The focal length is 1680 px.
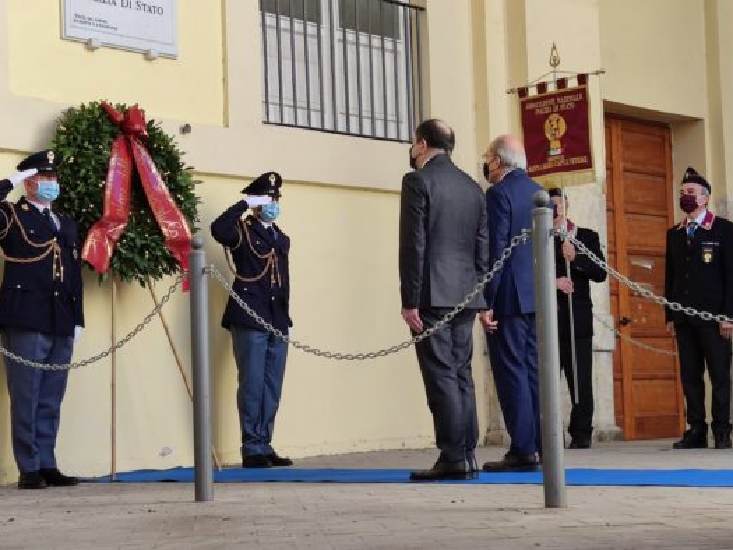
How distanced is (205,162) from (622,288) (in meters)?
4.94

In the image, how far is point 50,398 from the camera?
10.1 m

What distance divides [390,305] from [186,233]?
2.63 m

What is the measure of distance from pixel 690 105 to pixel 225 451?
6643 mm

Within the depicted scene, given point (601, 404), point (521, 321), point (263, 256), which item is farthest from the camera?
point (601, 404)

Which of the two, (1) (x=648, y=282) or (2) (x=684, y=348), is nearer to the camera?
(2) (x=684, y=348)

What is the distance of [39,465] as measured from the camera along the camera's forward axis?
32.8ft

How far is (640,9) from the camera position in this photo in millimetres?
15532

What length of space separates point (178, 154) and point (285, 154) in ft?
4.15

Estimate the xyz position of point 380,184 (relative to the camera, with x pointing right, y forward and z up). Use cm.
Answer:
(11, 1292, 69)

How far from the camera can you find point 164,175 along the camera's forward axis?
35.9 ft

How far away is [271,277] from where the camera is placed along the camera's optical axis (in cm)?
1138

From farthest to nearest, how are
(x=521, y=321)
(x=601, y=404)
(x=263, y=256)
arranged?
(x=601, y=404), (x=263, y=256), (x=521, y=321)

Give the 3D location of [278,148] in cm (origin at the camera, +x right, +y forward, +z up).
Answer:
(-64, 1215, 92)

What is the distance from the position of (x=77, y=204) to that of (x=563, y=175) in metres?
4.10

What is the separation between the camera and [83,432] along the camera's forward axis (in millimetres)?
10726

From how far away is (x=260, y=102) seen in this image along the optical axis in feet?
39.8

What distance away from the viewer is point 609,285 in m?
14.7

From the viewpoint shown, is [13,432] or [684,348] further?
[684,348]

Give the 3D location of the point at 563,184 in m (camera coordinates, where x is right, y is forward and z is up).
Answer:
(1.51, 12.92, 0.69)

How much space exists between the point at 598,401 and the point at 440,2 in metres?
3.57

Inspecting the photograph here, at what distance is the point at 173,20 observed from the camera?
11.6m

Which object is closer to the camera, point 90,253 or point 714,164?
point 90,253
